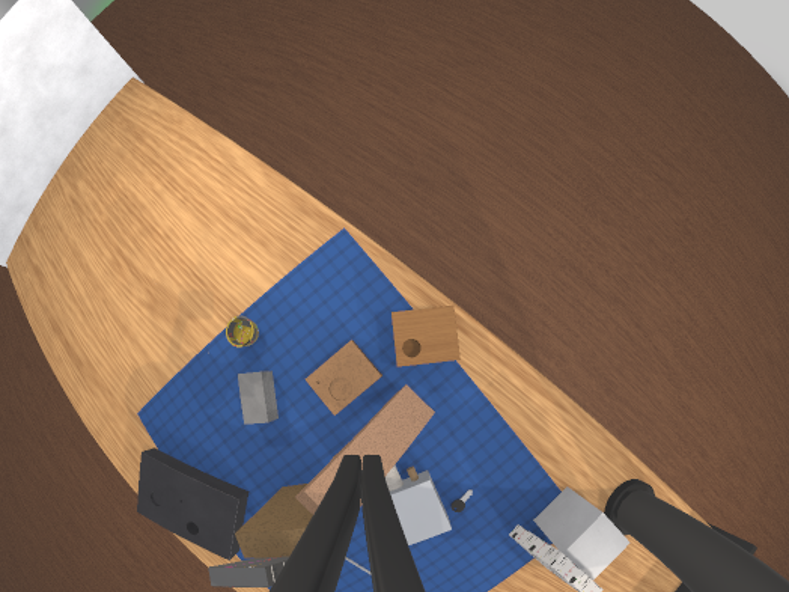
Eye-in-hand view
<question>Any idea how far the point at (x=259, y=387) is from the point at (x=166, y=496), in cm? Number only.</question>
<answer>24.4</answer>
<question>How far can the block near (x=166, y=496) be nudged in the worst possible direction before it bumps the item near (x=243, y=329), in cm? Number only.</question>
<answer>20.2</answer>
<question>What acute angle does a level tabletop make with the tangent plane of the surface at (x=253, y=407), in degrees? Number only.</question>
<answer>0</answer>
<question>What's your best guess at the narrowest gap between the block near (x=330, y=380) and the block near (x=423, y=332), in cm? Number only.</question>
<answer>2.3</answer>
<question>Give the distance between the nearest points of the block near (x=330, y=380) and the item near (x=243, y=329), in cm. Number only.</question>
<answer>9.0</answer>
